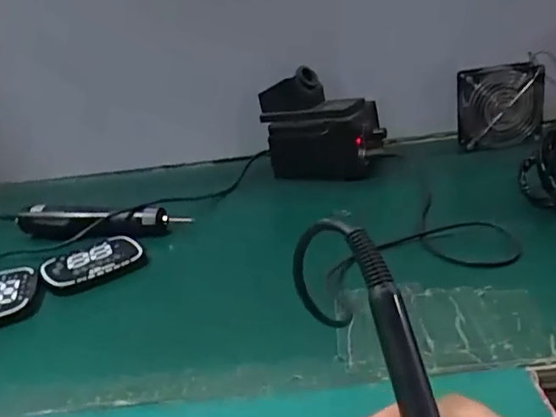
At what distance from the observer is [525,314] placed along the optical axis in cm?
43.7

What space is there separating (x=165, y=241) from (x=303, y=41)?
323 millimetres

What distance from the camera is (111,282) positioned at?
60.1 cm

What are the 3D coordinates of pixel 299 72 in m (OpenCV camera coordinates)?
(0.032, -0.199, 0.780)

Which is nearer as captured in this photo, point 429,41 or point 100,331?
point 100,331

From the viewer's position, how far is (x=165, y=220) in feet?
2.272

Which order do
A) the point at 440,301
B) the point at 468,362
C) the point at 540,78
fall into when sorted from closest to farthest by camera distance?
1. the point at 468,362
2. the point at 440,301
3. the point at 540,78

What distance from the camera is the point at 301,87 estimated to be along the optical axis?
0.801 metres

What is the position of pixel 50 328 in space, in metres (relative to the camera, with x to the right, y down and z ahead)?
(-0.241, 0.127, 0.582)

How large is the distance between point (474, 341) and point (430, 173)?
40.8 cm

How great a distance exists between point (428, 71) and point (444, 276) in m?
0.620

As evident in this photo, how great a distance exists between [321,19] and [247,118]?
0.269 metres

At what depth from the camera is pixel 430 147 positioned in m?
0.839

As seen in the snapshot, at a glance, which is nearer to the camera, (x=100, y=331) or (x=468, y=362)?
(x=468, y=362)

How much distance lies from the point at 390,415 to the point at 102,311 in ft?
1.606

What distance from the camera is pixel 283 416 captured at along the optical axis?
48.3 centimetres

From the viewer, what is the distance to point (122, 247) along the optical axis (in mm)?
646

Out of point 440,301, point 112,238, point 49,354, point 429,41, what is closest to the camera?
point 440,301

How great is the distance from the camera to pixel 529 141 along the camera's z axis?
80.5 centimetres

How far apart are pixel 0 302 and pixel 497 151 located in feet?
2.254

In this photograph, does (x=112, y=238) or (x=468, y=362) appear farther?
(x=112, y=238)

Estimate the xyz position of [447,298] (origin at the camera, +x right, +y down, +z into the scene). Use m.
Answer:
(0.153, 0.082, 0.474)

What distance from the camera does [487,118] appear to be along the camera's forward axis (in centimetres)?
79.6
